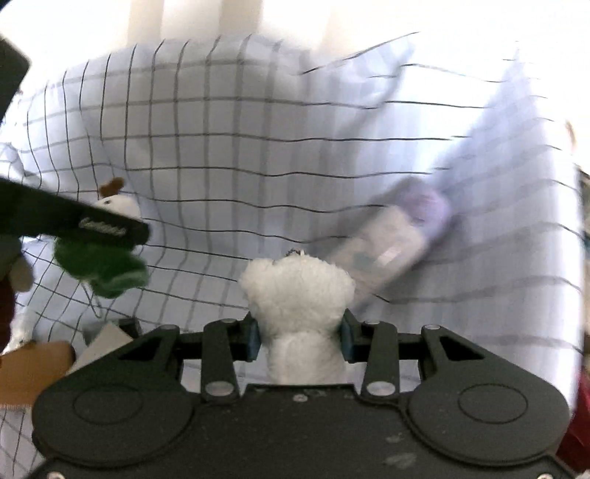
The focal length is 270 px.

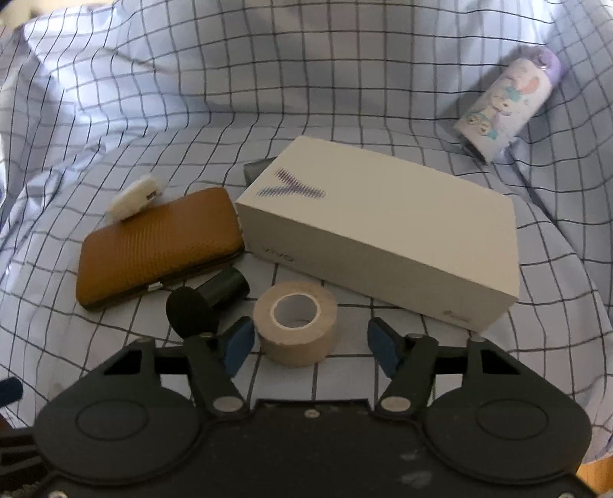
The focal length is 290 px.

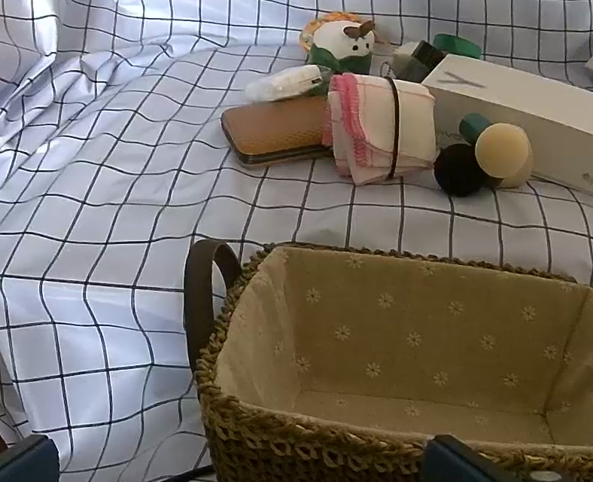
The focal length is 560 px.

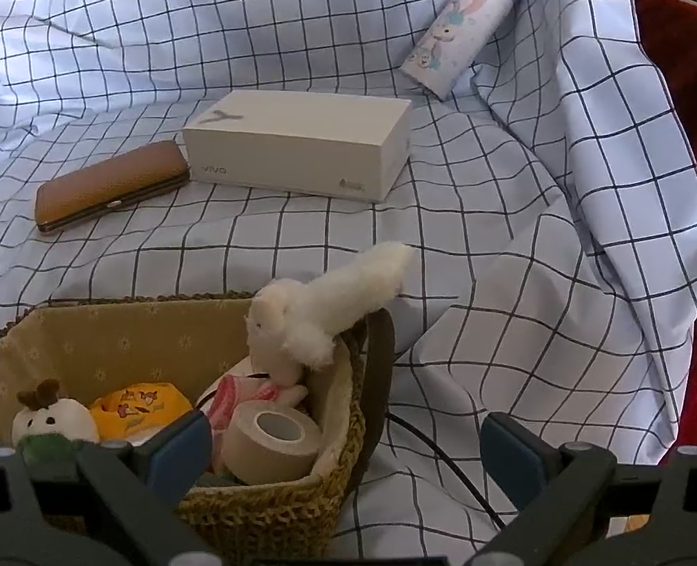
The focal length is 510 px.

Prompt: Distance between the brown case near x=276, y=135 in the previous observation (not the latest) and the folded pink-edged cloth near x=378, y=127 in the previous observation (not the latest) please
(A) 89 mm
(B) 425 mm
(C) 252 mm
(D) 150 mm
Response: A

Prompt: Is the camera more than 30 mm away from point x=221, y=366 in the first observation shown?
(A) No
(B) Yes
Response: B

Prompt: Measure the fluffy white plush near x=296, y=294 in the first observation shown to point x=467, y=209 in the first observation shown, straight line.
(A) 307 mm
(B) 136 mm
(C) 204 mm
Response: C

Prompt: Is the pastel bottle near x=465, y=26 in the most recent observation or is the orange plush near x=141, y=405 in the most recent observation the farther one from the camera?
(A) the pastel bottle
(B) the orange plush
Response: A

